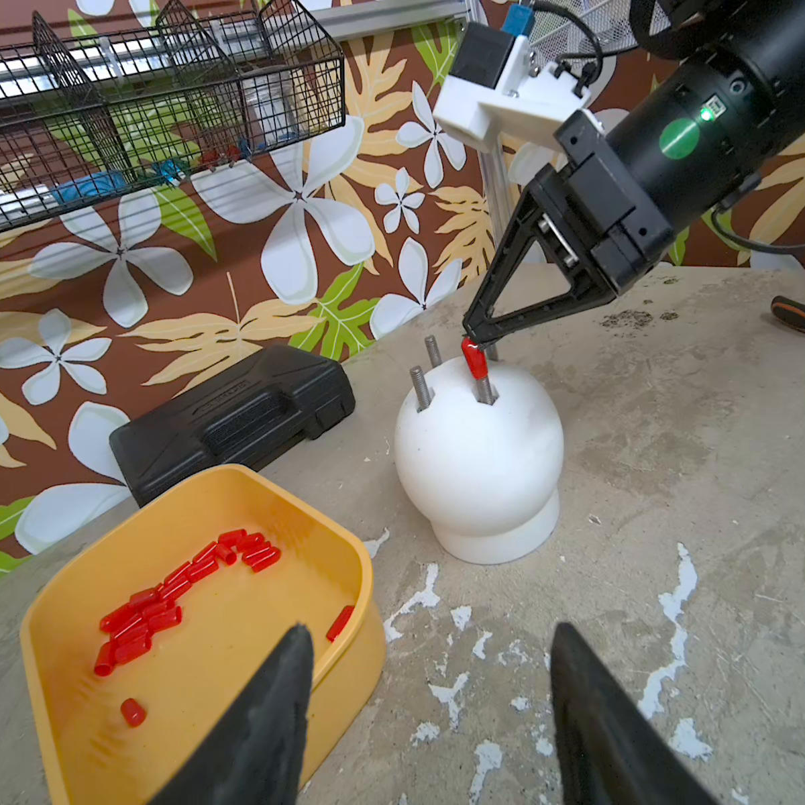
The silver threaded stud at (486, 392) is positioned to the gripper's right.
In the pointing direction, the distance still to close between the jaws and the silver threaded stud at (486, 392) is 18.4 cm.
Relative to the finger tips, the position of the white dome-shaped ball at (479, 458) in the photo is higher.
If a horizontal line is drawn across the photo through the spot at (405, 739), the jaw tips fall above it.
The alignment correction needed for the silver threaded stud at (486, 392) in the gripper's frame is 3.1 cm right and 3.5 cm down.
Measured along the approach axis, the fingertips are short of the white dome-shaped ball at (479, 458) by 16.2 cm.
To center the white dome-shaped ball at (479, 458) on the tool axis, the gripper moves 2.7 cm right and 6.5 cm down.
